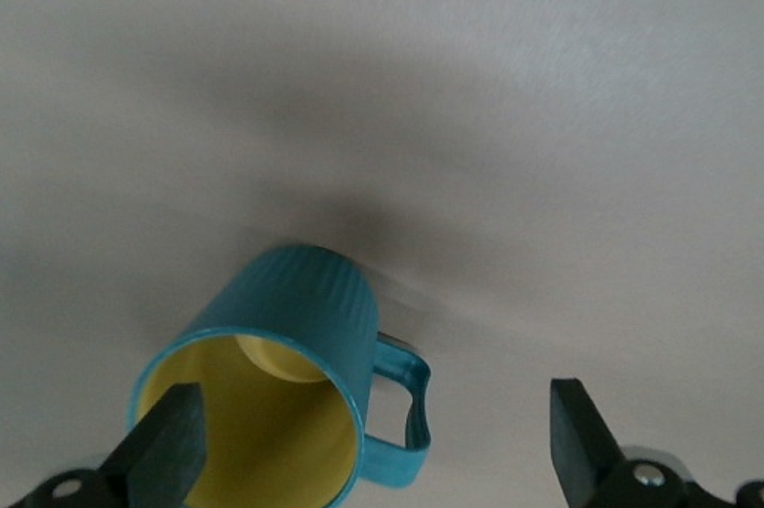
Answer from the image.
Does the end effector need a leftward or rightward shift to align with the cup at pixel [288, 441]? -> left
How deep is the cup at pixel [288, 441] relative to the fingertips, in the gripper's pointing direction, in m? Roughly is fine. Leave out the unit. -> 0.09
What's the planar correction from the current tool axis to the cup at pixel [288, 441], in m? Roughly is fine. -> left by 0.04; down by 0.07
